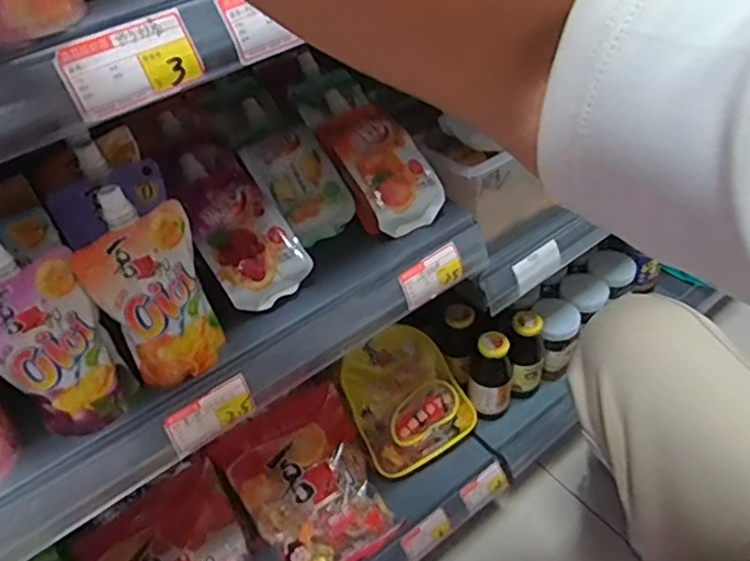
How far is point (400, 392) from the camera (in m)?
0.840
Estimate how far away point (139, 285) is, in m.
0.464
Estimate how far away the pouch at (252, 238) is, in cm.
58.6
